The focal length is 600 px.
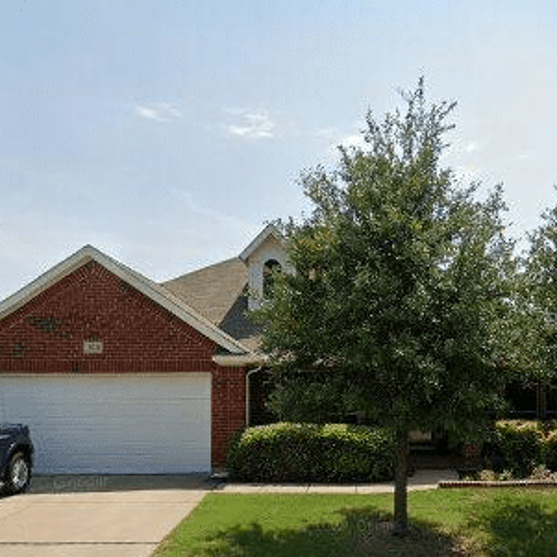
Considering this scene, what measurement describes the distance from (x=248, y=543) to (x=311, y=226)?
4.45 metres

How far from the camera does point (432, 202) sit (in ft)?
26.5

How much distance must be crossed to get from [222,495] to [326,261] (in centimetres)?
558

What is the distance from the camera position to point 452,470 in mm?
12772

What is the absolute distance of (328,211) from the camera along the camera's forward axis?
831 centimetres

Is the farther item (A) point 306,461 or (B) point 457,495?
(A) point 306,461

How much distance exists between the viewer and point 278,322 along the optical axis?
825cm

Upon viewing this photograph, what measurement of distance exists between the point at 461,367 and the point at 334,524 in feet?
10.7

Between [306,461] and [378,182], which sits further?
[306,461]

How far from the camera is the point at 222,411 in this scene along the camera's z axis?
44.1 ft

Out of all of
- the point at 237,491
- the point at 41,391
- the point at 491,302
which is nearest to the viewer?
the point at 491,302

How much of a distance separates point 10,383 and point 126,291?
3.33 meters

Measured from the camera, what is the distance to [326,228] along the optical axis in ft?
26.7

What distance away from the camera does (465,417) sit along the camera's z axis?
739 cm

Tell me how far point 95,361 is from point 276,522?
674cm

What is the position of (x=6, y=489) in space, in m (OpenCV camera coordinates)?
(-5.04, 4.04, 11.76)

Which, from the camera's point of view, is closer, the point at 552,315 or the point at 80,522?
the point at 552,315

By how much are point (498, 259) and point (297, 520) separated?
16.3 feet

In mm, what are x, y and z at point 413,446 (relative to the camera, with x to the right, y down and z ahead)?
(3546, 4440, 14960)

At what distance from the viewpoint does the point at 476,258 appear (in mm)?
7498

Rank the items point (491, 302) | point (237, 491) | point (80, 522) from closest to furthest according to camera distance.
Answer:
point (491, 302)
point (80, 522)
point (237, 491)

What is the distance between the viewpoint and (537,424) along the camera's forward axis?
39.2 ft

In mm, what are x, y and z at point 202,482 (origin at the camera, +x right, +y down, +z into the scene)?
(-1587, 4304, 12462)
